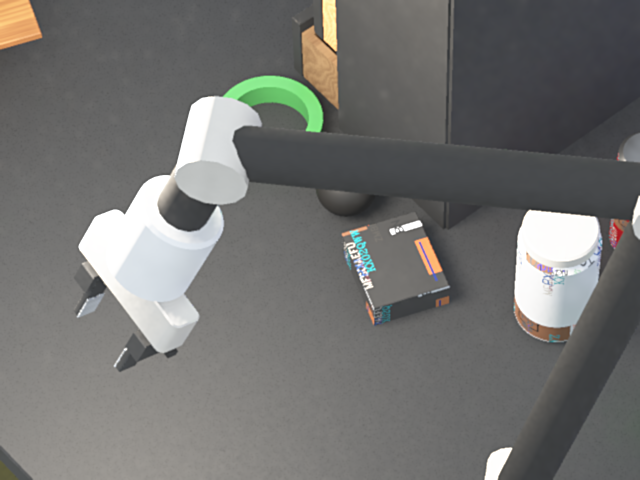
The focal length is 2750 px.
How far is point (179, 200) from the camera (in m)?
1.971
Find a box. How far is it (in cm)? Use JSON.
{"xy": [395, 268], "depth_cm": 246.8}
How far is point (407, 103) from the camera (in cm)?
243.6
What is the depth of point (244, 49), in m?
2.653
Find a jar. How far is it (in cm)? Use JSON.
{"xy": [555, 272], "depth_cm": 236.0}
